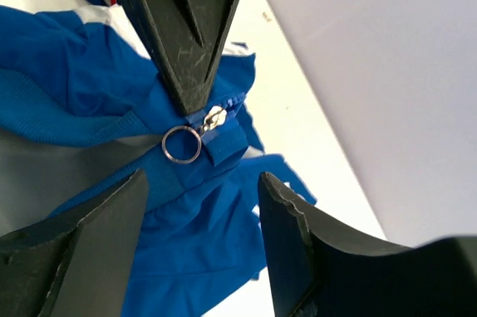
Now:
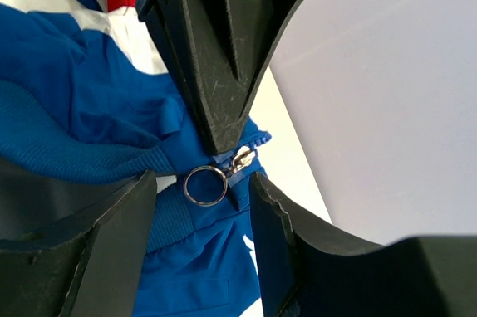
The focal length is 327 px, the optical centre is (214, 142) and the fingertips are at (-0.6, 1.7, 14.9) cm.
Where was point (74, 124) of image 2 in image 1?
[70, 102]
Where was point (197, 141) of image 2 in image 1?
[169, 104]
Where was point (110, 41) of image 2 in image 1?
[111, 31]
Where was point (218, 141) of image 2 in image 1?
[187, 102]
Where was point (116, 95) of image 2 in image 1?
[119, 80]
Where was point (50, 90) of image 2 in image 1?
[46, 75]
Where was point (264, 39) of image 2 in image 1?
[226, 5]
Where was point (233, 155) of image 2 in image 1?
[205, 115]
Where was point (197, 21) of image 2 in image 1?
out of view
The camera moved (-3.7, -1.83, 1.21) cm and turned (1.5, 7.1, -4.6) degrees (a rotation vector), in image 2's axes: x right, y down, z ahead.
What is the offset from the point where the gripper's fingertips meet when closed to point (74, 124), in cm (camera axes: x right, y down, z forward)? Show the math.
Same point in image 1: (70, 102)
Lens distortion: small
Without the rotation = (70, 102) rotated by (-1.5, -7.1, 4.6) degrees = (23, 95)
Shift in x = 23 - 74 = -51 px
Pixels from centre = 23 - 214 = -191 px
Depth = (focal length · move right - pixels from centre · move ahead) / shift = (327 · (-3.7) - (-191) · 1.21) / (-51) = (-1209.9 - (-231.11)) / (-51) = -978.79 / (-51) = 19.2 cm
Right of the camera = (x - centre x) · depth / focal length = (74 - 214) · 19.2 / 327 = -8.2 cm
Down from the camera = (y - centre y) · depth / focal length = (124 - 142) · 19.2 / 327 = -1.1 cm
Offset = (right, down, depth) - fingertips = (-8.2, -1.1, 19.2) - (-0.6, 1.7, 14.9) = (-7.6, -2.8, 4.3) cm
Between the fingers? no
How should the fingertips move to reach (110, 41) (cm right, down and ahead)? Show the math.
Same point in image 1: (111, 31)
Lens distortion: small
Without the rotation = (111, 31) rotated by (-1.5, -7.1, 4.6) degrees = (75, 26)
Shift in x = 75 - 110 = -35 px
Pixels from centre = 75 - 214 = -139 px
Depth = (focal length · move right - pixels from centre · move ahead) / shift = (327 · (-3.7) - (-139) · 1.21) / (-35) = (-1209.9 - (-168.19)) / (-35) = -1041.71 / (-35) = 29.8 cm
Right of the camera ≈ -9.6 cm
Down from the camera ≈ -9.3 cm
Offset = (right, down, depth) - fingertips = (-9.6, -9.3, 29.8) - (-0.6, 1.7, 14.9) = (-9.0, -11.0, 14.9) cm
Between the fingers? no
